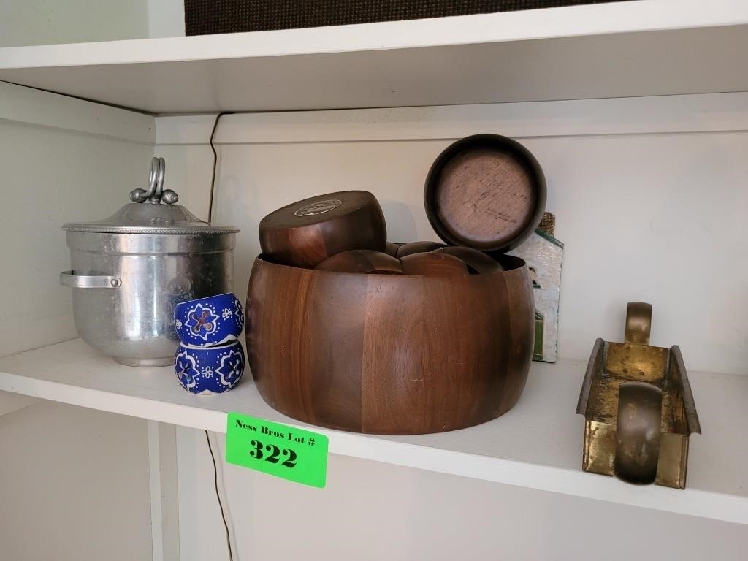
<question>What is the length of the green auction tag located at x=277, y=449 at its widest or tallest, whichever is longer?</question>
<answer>10.3 centimeters end to end.</answer>
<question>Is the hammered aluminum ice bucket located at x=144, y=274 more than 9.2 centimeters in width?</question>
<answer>Yes.</answer>
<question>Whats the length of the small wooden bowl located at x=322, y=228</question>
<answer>12.9 centimeters end to end.</answer>
